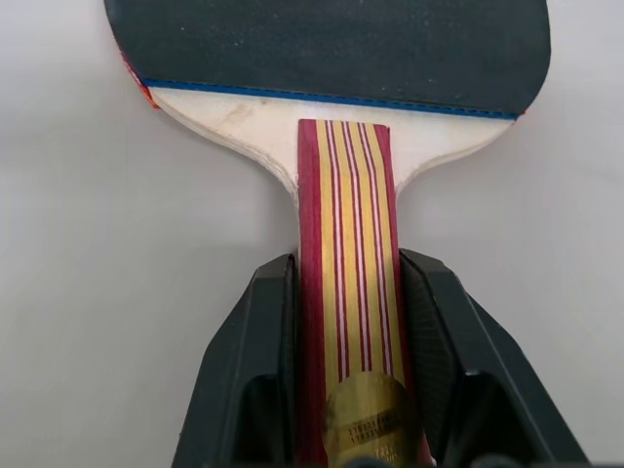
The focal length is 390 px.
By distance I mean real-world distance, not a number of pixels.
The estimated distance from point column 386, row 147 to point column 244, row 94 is 4.1 cm.
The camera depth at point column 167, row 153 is 11.0 cm.
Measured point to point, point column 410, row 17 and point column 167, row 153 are 8.4 cm apart.
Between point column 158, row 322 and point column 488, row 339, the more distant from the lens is point column 158, row 322.
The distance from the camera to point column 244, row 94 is 10.4 cm.
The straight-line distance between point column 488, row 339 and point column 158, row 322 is 7.2 cm.
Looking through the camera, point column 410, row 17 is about 11.7 cm away.
